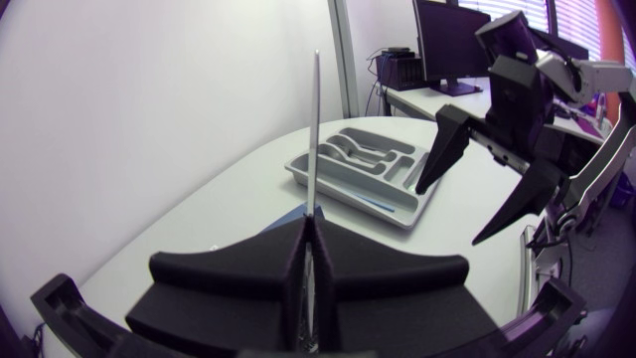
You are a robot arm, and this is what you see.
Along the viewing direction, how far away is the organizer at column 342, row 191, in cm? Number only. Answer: 47.8
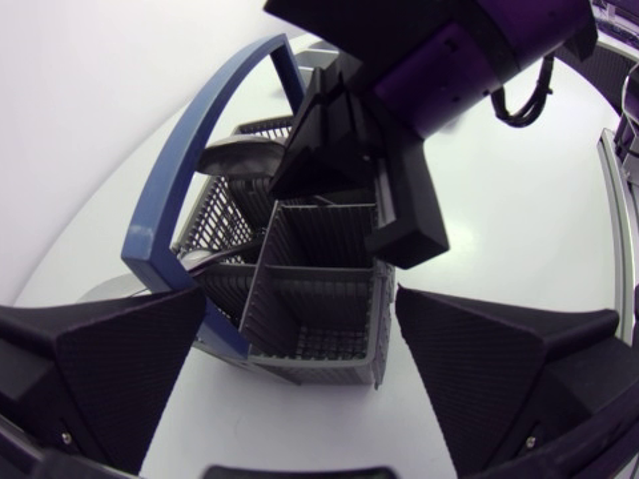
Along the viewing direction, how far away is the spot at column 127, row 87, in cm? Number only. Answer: 51.3
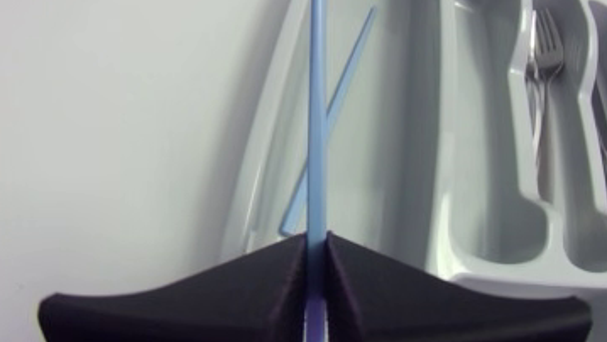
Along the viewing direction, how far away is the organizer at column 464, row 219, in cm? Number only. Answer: 20.5
